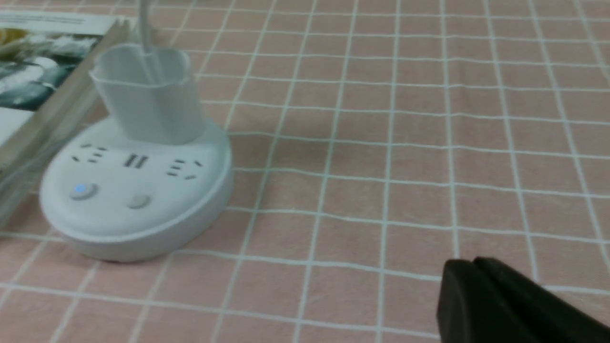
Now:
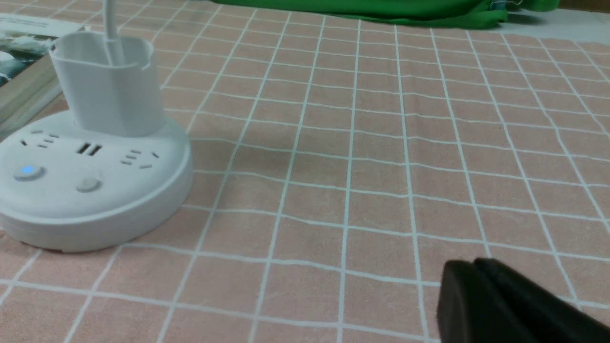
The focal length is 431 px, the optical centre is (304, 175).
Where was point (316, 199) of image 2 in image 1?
[354, 194]
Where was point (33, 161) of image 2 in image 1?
[85, 178]
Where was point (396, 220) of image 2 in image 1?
[436, 213]
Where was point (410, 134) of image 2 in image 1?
[454, 110]
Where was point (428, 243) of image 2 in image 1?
[468, 237]
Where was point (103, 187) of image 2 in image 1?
[152, 202]
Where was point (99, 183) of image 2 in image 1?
[148, 198]
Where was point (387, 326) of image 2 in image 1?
[425, 329]
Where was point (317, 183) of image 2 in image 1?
[355, 175]
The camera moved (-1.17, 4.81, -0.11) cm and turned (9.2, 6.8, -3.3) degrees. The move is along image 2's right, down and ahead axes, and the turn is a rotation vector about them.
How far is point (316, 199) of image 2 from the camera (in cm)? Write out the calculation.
Match in image 1: (354, 194)
Lens distortion: small
Corrected for the turn = (354, 194) rotated by (-9.2, -6.8, 3.3) degrees = (300, 266)
Parallax in y = 266 - 199 = 67 px
Pixels from centre = 266 - 175 = 91 px
Depth = (focal length · move down - pixels from centre · move ahead) / parallax = (431 · 4.81 - 91 · (-0.11)) / 67 = (2073.11 - (-10.01)) / 67 = 2083.12 / 67 = 31.1 cm
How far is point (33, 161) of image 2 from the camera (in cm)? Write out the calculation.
Match in image 1: (85, 178)
Lens distortion: small
Corrected for the turn = (85, 178) rotated by (-9.2, -6.8, 3.3) degrees = (11, 235)
Parallax in y = 235 - 161 = 74 px
Pixels from centre = 235 - 175 = 60 px
Depth = (focal length · move down - pixels from centre · move ahead) / parallax = (431 · 4.81 - 60 · (-0.11)) / 74 = (2073.11 - (-6.6)) / 74 = 2079.71 / 74 = 28.1 cm
